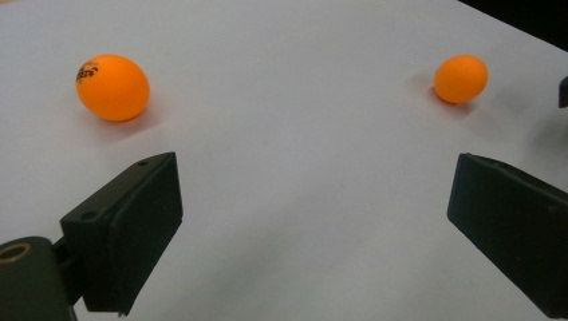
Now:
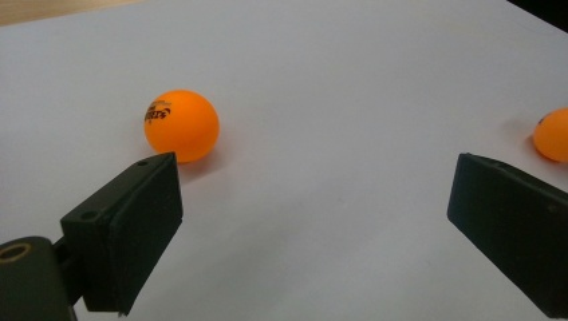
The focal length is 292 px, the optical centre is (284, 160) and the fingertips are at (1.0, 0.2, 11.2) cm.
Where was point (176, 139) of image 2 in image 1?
[108, 99]
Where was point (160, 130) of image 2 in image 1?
[91, 89]
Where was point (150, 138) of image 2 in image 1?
[82, 97]
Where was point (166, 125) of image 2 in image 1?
[96, 83]
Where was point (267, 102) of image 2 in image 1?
[198, 71]
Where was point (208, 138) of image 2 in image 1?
[139, 99]
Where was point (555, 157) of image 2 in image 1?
[453, 100]
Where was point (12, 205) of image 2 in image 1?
out of view
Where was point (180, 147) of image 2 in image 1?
[113, 106]
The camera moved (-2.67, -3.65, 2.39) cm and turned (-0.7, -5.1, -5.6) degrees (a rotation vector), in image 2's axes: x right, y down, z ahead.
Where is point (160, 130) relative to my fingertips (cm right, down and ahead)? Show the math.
In image 1: (91, 89)
Lens distortion: small
Without the rotation = (91, 89) rotated by (0.7, 5.1, 5.6) degrees = (133, 73)
Disparity in y = 73 − 130 = -57 px
Pixels from centre = 73 − 160 = -87 px
Depth = (focal length × move down − pixels from centre × move ahead) / disparity = (292 × (-3.65) − (-87) × 2.39) / (-57) = (-1065.8 − (-207.93)) / (-57) = -857.87 / (-57) = 15.1 cm
Right of the camera = (x − centre x) × depth / focal length = (160 − 284) × 15.1 / 292 = -6.4 cm
Down from the camera = (y − centre y) × depth / focal length = (130 − 160) × 15.1 / 292 = -1.6 cm
Offset = (right, down, depth) − fingertips = (-6.4, -1.6, 15.1) − (1.0, 0.2, 11.2) = (-7.4, -1.8, 3.9) cm
If I closed now, would that point be between the fingertips? no
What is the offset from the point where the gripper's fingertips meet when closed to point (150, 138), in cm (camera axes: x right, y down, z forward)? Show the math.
In image 1: (82, 97)
Lens distortion: small
Without the rotation = (82, 97) rotated by (0.7, 5.1, 5.6) degrees = (124, 80)
Disparity in y = 80 − 138 = -58 px
Pixels from centre = 80 − 160 = -80 px
Depth = (focal length × move down − pixels from centre × move ahead) / disparity = (292 × (-3.65) − (-80) × 2.39) / (-58) = (-1065.8 − (-191.2)) / (-58) = -874.6 / (-58) = 15.1 cm
Right of the camera = (x − centre x) × depth / focal length = (150 − 284) × 15.1 / 292 = -6.9 cm
Down from the camera = (y − centre y) × depth / focal length = (138 − 160) × 15.1 / 292 = -1.1 cm
Offset = (right, down, depth) − fingertips = (-6.9, -1.1, 15.1) − (1.0, 0.2, 11.2) = (-7.9, -1.3, 3.9) cm
If I closed now, would that point be between the fingertips? no
